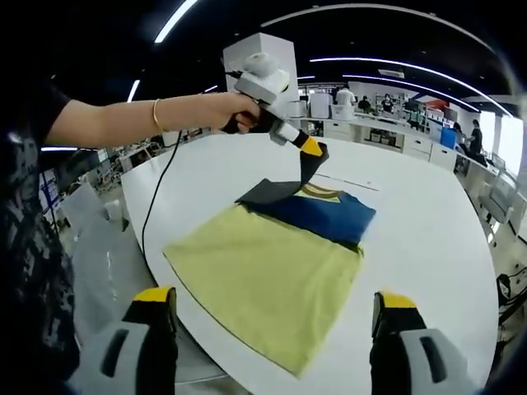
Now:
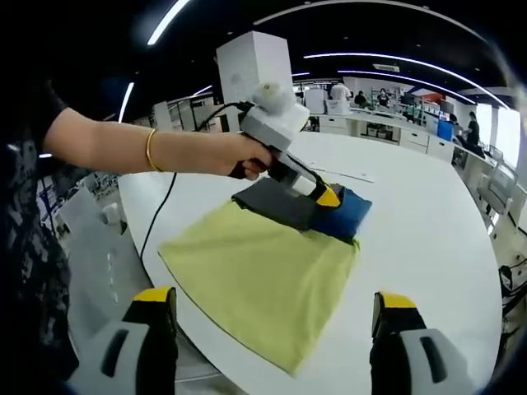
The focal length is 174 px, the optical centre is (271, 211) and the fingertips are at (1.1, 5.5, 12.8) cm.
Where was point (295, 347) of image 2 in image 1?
[301, 350]
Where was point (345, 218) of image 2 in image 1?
[349, 225]
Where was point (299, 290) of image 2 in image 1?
[304, 294]
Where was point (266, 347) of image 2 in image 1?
[271, 349]
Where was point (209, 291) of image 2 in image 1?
[215, 293]
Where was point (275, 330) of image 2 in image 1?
[281, 333]
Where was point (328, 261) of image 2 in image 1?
[333, 267]
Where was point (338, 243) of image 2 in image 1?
[342, 250]
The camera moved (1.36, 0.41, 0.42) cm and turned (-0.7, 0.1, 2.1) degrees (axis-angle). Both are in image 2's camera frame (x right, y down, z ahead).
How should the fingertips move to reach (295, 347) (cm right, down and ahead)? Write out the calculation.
In image 1: (301, 350)
Lens distortion: too large to triangulate
Depth: about 16.5 cm
Right of the camera: about 3.0 cm
Down from the camera: about 16.9 cm
From the fingertips = (right, down, depth) - fingertips = (3.0, 16.9, 16.5) - (1.1, 5.5, 12.8) = (1.9, 11.4, 3.7) cm
Would the fingertips close on that exact spot? no
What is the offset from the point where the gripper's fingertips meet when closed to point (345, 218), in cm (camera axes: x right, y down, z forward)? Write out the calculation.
In image 1: (349, 225)
Lens distortion: small
Corrected for the turn = (349, 225) rotated by (0.7, -0.1, -2.1) degrees = (349, 220)
Shift in x = 349 - 345 = 4 px, too small to triangulate
Depth: about 33.9 cm
Right of the camera: about 15.3 cm
Down from the camera: about 1.5 cm
From the fingertips = (right, down, depth) - fingertips = (15.3, 1.5, 33.9) - (1.1, 5.5, 12.8) = (14.2, -4.0, 21.1) cm
Would the fingertips close on that exact spot? no
